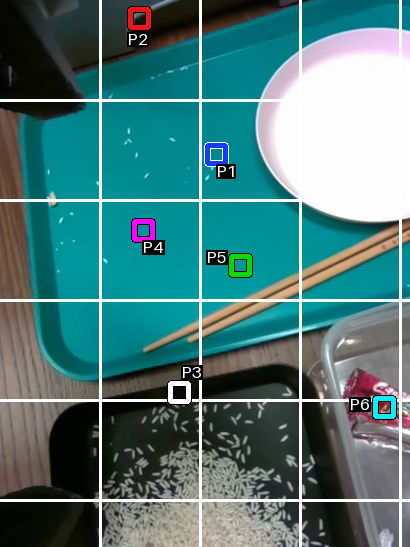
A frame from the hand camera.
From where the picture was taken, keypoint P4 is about 13.6 inches away.
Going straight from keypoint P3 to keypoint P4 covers 5.6 inches.
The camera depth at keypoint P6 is 10.0 inches.
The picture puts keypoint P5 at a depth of 12.6 inches.
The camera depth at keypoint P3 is 11.5 inches.
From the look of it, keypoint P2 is 15.7 inches from the camera.
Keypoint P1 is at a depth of 14.1 inches.
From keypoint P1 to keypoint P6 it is 9.8 inches.
